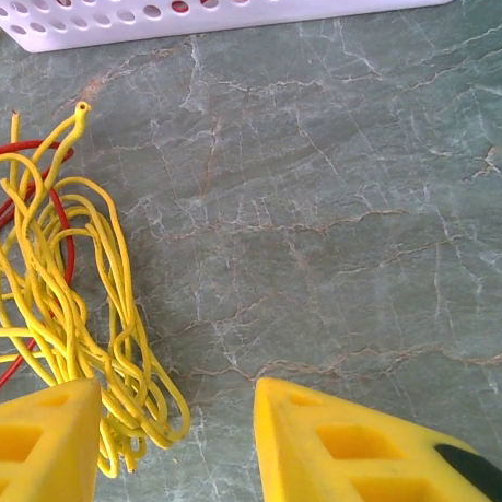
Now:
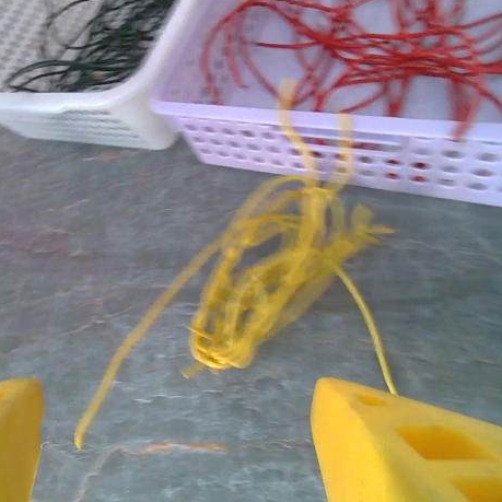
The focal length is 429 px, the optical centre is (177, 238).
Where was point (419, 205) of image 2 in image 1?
[286, 36]
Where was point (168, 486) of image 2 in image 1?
hidden
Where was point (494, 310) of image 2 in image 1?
[390, 143]
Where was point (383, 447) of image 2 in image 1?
on the gripper
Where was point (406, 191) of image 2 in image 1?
[266, 21]
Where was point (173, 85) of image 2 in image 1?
out of view
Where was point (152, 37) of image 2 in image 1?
out of view
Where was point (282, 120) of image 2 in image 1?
out of view
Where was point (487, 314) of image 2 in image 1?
[381, 150]
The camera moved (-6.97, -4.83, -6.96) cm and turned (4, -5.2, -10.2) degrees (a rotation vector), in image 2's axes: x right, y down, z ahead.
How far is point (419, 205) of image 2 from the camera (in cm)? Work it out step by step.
In image 1: (286, 36)
Lens distortion: small
Corrected for the turn = (286, 36) rotated by (-4, 5.2, 10.2) degrees = (357, 91)
Shift in y = 91 - 205 = -114 px
Pixels from centre = 91 - 238 = -147 px
Depth = (focal length × move down - pixels from centre × move ahead) / shift = (429 × (-4.83) - (-147) × (-6.96)) / (-114) = (-2072.07 - 1023.12) / (-114) = -3095.19 / (-114) = 27.2 cm
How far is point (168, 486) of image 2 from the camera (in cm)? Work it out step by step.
In image 1: hidden, so can't triangulate
Estimated depth ≈ 25.4 cm
